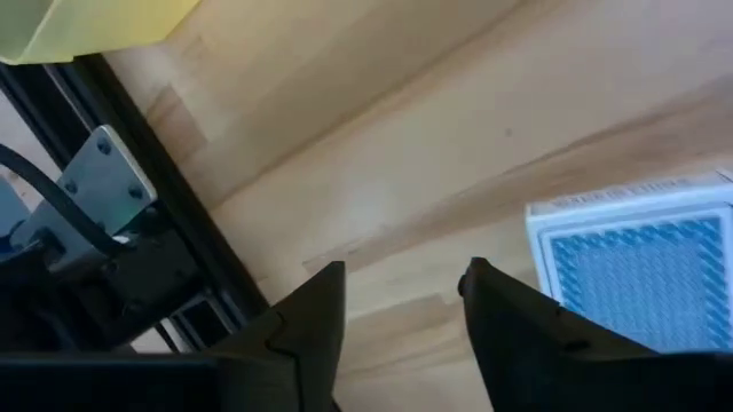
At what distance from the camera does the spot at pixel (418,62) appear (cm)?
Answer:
around 15.5 cm
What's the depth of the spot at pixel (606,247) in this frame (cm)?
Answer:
around 13.7 cm
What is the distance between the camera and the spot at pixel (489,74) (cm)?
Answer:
around 14.6 cm
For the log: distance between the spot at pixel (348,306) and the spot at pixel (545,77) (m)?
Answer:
around 0.157 m
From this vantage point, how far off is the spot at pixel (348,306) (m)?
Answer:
around 0.222 m
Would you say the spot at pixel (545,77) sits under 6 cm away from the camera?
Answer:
no
